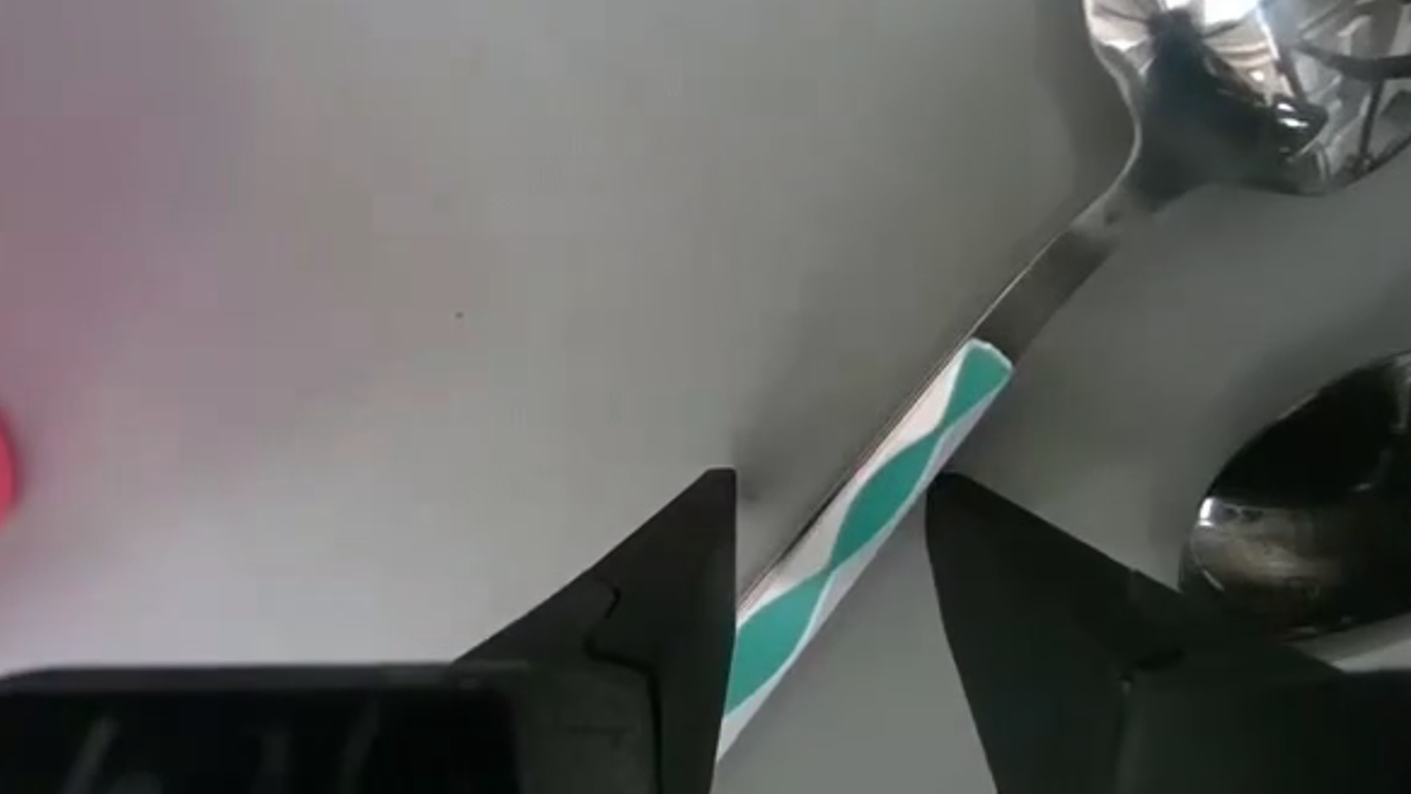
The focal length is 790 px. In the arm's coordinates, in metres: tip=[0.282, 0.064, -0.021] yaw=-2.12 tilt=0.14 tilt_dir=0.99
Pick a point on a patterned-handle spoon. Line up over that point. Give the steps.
Patterned-handle spoon: pixel (954, 419)
Going straight down, the gripper lands at: (839, 502)
Error right in the image: about 0.013 m
Error up in the image: about 0.021 m
Image right, in the arm's axes = (cos(yaw), sin(yaw)) = (cos(-2.12), sin(-2.12)) = (-0.522, -0.853)
Image up, in the arm's axes = (-sin(yaw), cos(yaw)) = (0.853, -0.522)
Move = error right * image right + error up * image up = 0.013 * (-0.522, -0.853) + 0.021 * (0.853, -0.522) = (0.011, -0.022) m
New position = tip + move = (0.282, 0.064) + (0.011, -0.022) = (0.293, 0.042) m
Distance to move = sqrt(0.011^2 + (-0.022)^2) = 0.025 m
Lined up before the move (within 0.02 m)? 0.025 >= 0.02, so no
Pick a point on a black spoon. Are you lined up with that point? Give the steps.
Black spoon: pixel (1342, 516)
Going straight down, the gripper lands at: (839, 502)
Error right in the image: about 0.056 m
Error up in the image: about 0.010 m
Image right, in the arm's axes = (cos(yaw), sin(yaw)) = (cos(-2.12), sin(-2.12)) = (-0.522, -0.853)
Image up, in the arm's axes = (-sin(yaw), cos(yaw)) = (0.853, -0.522)
Move = error right * image right + error up * image up = 0.056 * (-0.522, -0.853) + 0.010 * (0.853, -0.522) = (-0.021, -0.053) m
New position = tip + move = (0.282, 0.064) + (-0.021, -0.053) = (0.261, 0.011) m
Distance to move = sqrt((-0.021)^2 + (-0.053)^2) = 0.057 m
Lined up (within 0.02 m)? 0.057 >= 0.02, so no
